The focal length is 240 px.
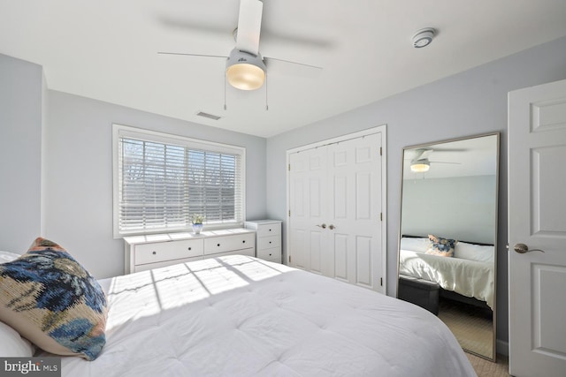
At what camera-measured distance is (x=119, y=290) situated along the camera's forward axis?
1582mm

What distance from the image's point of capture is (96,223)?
113 inches

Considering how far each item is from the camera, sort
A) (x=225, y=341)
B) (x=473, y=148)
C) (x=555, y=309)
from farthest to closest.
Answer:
(x=473, y=148), (x=555, y=309), (x=225, y=341)

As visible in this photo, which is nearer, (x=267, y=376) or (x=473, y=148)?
(x=267, y=376)

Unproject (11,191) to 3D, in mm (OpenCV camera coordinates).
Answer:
(-2184, 21, 1961)

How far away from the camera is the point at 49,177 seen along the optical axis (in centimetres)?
259

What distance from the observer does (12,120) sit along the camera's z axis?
200 cm

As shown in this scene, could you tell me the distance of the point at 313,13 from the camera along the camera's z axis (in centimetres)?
159

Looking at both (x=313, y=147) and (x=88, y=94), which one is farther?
(x=313, y=147)

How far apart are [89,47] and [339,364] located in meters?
2.65

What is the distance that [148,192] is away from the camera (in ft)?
10.9

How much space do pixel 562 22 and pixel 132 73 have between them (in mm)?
3378

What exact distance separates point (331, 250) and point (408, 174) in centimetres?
145

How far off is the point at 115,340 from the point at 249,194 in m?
3.34

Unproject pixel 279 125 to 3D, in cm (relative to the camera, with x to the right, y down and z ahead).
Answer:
(-5, -100, 388)

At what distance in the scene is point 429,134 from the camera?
99.9 inches

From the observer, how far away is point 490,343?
2012 mm

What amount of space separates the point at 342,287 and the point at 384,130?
198 centimetres

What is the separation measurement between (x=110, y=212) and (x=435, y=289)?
3.69m

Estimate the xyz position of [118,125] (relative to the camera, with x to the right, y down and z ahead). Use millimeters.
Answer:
(-2034, -779, 3027)

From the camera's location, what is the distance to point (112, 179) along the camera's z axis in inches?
118

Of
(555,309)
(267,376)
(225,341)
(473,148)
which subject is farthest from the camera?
(473,148)

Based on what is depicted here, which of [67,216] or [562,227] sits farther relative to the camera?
[67,216]
